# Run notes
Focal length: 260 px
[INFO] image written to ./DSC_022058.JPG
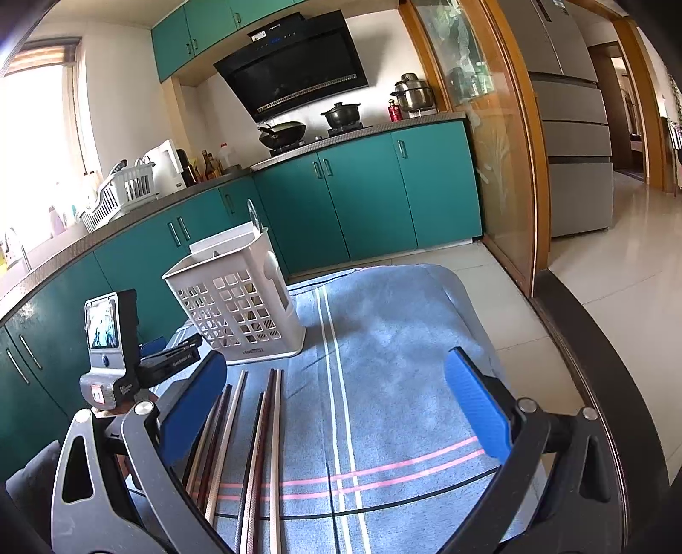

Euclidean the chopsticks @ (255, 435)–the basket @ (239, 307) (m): 0.147
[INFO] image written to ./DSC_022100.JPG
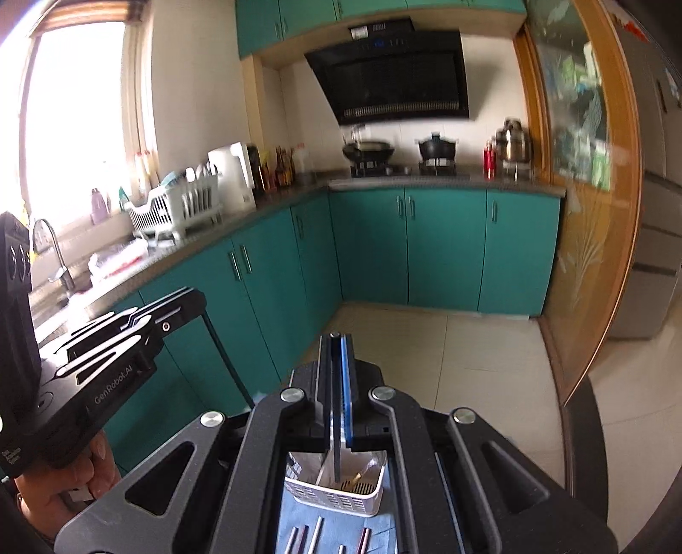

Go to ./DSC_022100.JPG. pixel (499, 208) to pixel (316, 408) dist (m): 1.309
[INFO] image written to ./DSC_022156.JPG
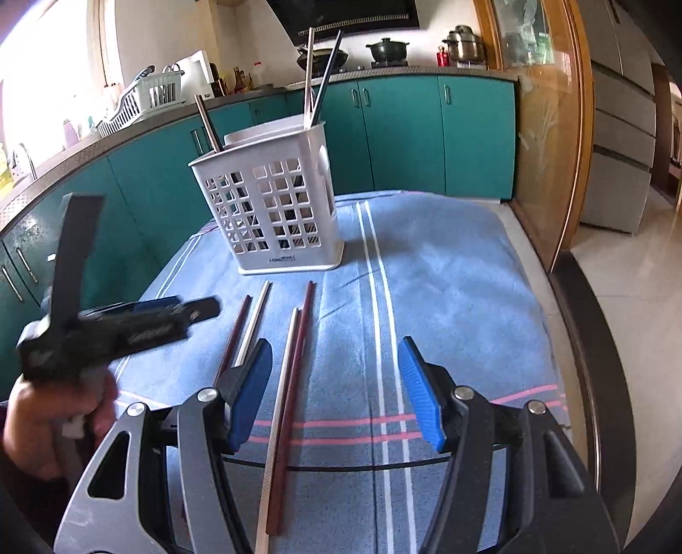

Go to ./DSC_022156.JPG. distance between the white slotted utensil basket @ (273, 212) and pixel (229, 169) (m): 0.066
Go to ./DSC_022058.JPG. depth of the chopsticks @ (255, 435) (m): 0.226
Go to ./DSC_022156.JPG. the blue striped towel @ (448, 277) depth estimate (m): 0.250
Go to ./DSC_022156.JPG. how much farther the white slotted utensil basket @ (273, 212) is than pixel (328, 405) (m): 0.084
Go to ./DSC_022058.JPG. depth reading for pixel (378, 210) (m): 1.440
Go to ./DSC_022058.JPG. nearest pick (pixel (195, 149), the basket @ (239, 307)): basket @ (239, 307)
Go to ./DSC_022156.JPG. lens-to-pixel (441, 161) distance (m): 1.250
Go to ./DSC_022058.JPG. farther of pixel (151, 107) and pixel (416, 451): pixel (151, 107)
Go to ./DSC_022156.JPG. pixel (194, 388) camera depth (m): 0.201
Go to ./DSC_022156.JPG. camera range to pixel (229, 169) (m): 0.228
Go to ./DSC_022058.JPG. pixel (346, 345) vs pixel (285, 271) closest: pixel (346, 345)
